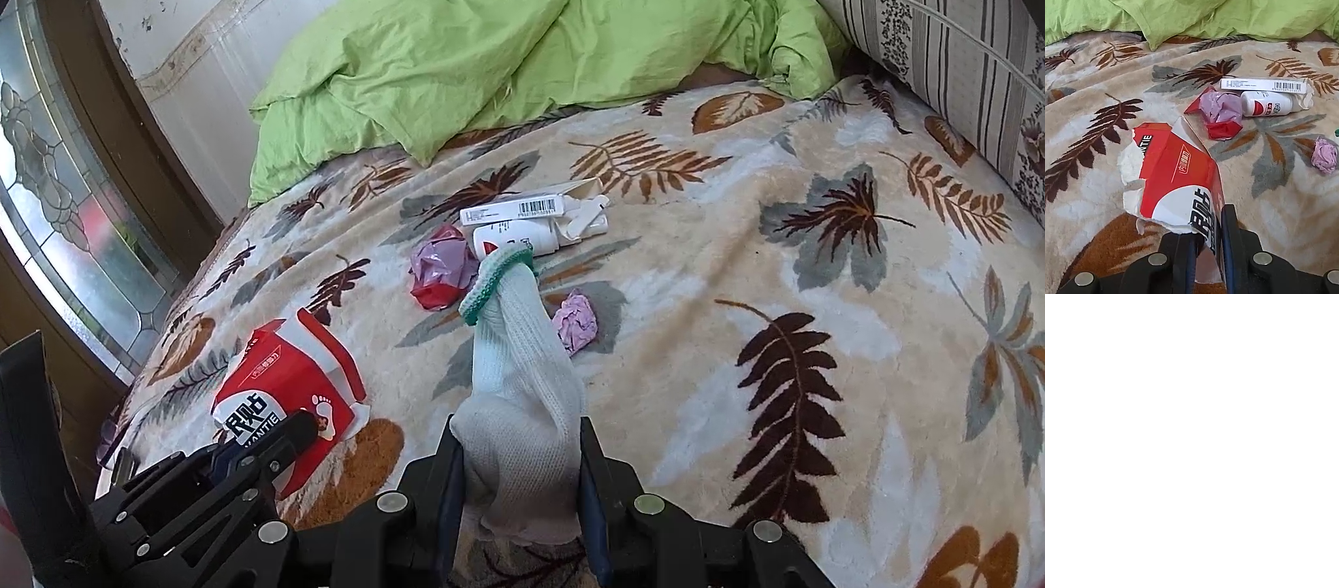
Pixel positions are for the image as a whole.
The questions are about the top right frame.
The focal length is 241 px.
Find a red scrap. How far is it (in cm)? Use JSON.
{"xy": [1221, 114], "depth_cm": 24.6}
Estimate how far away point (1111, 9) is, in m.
0.425
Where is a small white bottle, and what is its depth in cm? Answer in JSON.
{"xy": [1268, 104], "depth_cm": 27.0}
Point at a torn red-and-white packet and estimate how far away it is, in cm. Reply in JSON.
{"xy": [1178, 187], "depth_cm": 10.0}
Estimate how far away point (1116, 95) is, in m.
0.309
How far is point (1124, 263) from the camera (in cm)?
14.7
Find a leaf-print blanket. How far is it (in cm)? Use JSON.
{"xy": [1289, 229], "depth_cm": 17.2}
